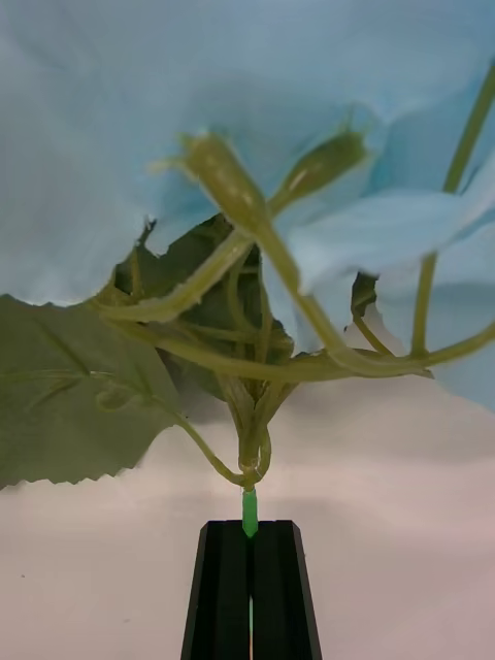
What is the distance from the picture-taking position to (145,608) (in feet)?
0.629

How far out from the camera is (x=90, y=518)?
0.604 feet

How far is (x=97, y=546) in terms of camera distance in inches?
7.35

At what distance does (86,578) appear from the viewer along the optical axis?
19.1 centimetres

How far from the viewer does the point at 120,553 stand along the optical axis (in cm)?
18.6

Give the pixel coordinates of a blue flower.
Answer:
(155, 134)
